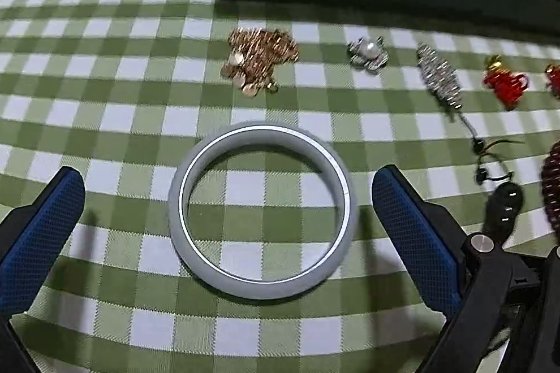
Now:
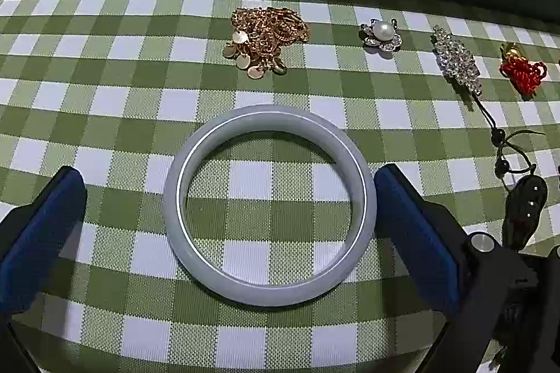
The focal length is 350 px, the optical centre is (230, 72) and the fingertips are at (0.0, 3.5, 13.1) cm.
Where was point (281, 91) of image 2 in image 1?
[273, 108]
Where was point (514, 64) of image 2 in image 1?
[497, 77]
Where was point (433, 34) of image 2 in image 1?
[418, 51]
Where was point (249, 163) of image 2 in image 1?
[244, 173]
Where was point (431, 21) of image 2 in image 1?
[416, 38]
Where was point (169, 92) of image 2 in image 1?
[172, 109]
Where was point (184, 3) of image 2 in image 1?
[185, 24]
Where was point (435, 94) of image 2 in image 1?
[418, 108]
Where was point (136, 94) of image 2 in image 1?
[142, 111]
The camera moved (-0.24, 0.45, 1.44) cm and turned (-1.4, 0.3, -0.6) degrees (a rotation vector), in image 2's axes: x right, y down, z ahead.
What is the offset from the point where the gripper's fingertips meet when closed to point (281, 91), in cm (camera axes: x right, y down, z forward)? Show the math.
Same point in image 1: (273, 108)
Lens distortion: small
Corrected for the turn = (273, 108) rotated by (1.4, -0.3, 0.6) degrees = (271, 100)
Parallax in x = 271 - 281 = -10 px
Pixels from centre = 271 - 230 = 41 px
Depth = (focal length × move right - pixels from centre × move ahead) / parallax = (350 × (-0.24) - 41 × 1.44) / (-10) = (-84 - 59.04) / (-10) = -143.04 / (-10) = 14.3 cm
Right of the camera = (x - centre x) × depth / focal length = (281 - 230) × 14.3 / 350 = 2.1 cm
Down from the camera = (y - centre y) × depth / focal length = (91 - 72) × 14.3 / 350 = 0.8 cm
From the fingertips = (right, down, depth) - fingertips = (2.1, 0.8, 14.3) - (0.0, 3.5, 13.1) = (2.1, -2.7, 1.2) cm
Would closing now pinch that exact spot? no
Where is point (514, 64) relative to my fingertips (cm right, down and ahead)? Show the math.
Same point in image 1: (497, 77)
Lens distortion: too large to triangulate
Depth ≈ 13.9 cm
Right of the camera ≈ 15.0 cm
Down from the camera ≈ -0.4 cm
From the fingertips = (right, down, depth) - fingertips = (15.0, -0.4, 13.9) - (0.0, 3.5, 13.1) = (15.0, -3.9, 0.8) cm
Would closing now pinch that exact spot? no
